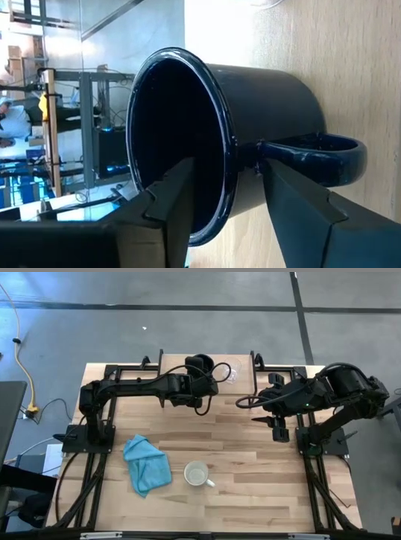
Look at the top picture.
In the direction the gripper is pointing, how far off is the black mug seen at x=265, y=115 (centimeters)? approximately 1.9 cm
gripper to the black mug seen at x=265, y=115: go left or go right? right
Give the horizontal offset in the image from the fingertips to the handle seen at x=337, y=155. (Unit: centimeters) 3.8 cm to the right
